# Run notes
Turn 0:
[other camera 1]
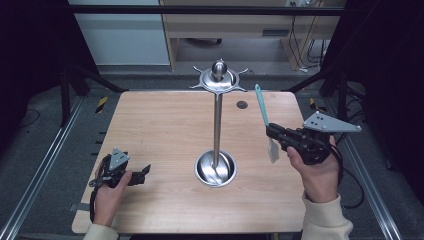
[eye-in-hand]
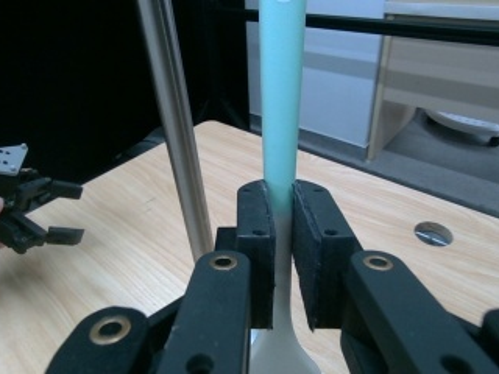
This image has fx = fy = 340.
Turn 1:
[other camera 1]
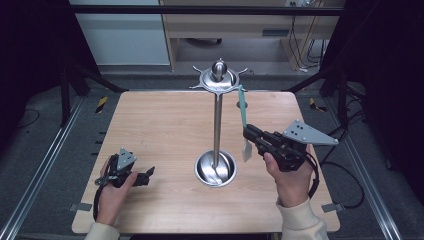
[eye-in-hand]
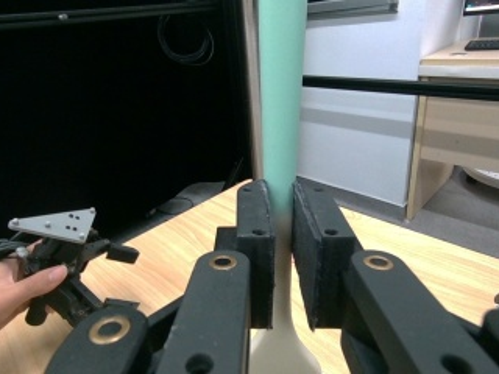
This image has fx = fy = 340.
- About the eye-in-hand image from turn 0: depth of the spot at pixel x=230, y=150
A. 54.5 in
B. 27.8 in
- B. 27.8 in
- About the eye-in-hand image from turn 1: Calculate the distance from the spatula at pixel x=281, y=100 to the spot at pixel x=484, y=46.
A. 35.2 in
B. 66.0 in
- B. 66.0 in
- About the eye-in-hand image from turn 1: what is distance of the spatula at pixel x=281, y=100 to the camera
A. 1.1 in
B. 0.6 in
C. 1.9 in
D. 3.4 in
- D. 3.4 in
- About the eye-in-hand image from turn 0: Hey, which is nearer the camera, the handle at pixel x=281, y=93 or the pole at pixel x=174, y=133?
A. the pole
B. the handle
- B. the handle
